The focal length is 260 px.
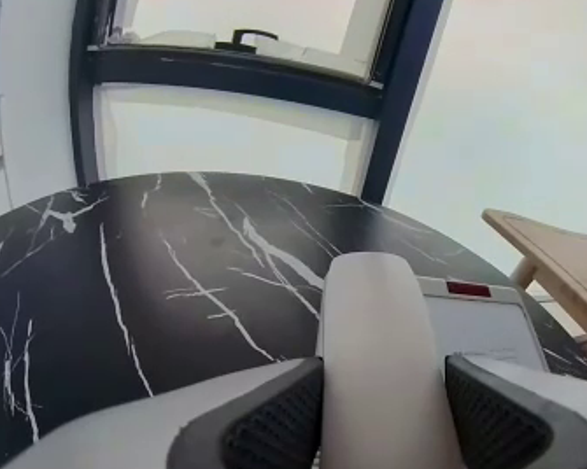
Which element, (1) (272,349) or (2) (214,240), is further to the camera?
(2) (214,240)

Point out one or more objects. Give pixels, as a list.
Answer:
- telephone handset (375, 308)

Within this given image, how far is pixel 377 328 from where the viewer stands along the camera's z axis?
0.097 m

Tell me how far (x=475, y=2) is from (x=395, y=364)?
1005 mm

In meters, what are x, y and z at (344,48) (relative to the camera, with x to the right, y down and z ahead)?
(0.112, -0.539, 0.663)

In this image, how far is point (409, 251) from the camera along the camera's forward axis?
0.339 metres

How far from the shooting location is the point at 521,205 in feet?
2.715

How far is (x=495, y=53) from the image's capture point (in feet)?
1.894

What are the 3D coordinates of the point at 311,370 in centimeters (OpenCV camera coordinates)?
(0.4, 4.7, 8.8)

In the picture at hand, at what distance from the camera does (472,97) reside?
2.179 ft

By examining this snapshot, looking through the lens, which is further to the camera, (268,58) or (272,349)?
(268,58)

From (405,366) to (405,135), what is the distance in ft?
2.683

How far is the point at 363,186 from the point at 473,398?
2.485 feet

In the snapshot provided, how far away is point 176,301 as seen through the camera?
0.782 ft

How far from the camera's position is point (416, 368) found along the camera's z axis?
0.281ft

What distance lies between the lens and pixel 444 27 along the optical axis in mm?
578

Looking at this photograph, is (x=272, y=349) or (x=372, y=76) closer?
(x=272, y=349)

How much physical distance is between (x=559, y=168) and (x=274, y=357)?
127.9cm
